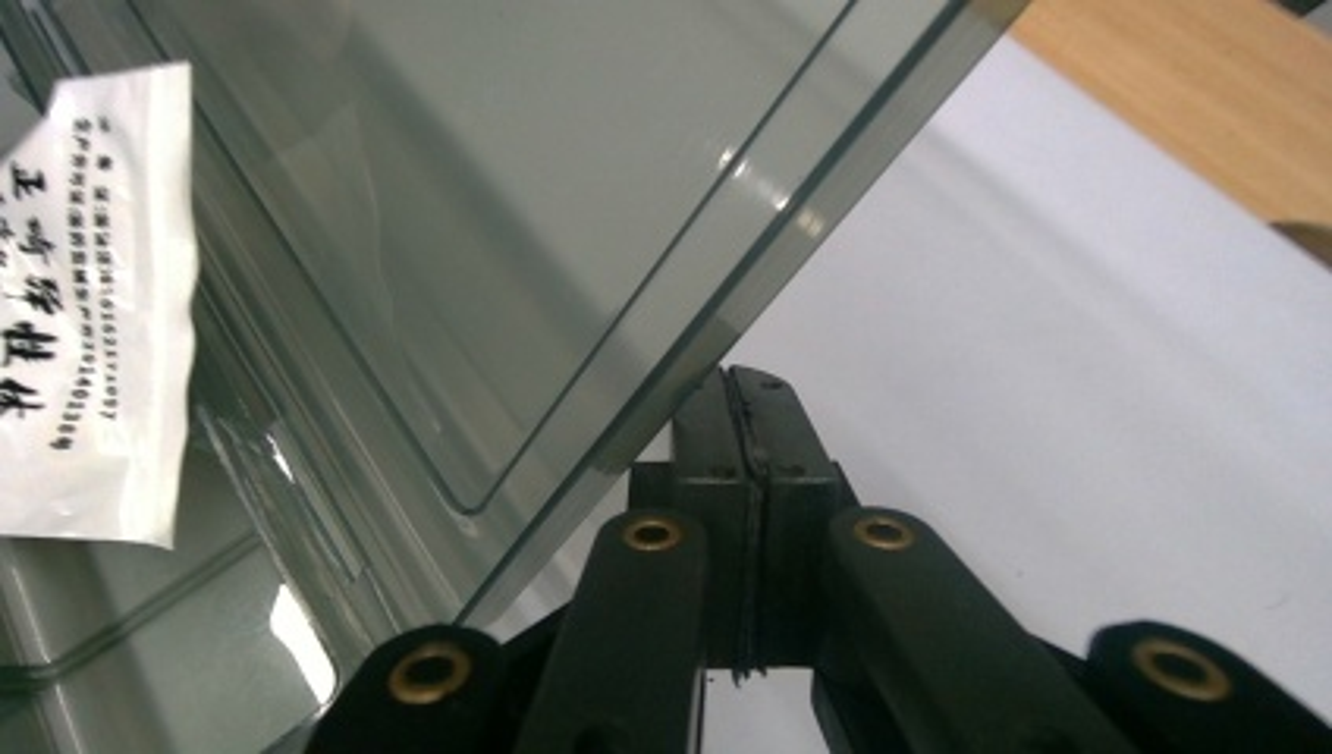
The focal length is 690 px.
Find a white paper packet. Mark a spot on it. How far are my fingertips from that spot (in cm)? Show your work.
Where the fingertips would meet: at (719, 416), depth: about 11.2 cm
White paper packet: at (95, 296), depth: about 11.3 cm
Forward = object depth - fingertip depth = 11.3 - 11.2 = 0.1 cm
Right of the fingertips: about -10.4 cm
Down from the fingertips: about -2.0 cm
Total distance = sqrt(forward^2 + right^2 + down^2) = sqrt(0.1^2 + (-10.4)^2 + (-2.0)^2) = 10.6 cm
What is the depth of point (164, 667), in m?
0.133
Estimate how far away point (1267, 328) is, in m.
0.156
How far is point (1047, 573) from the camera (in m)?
0.136
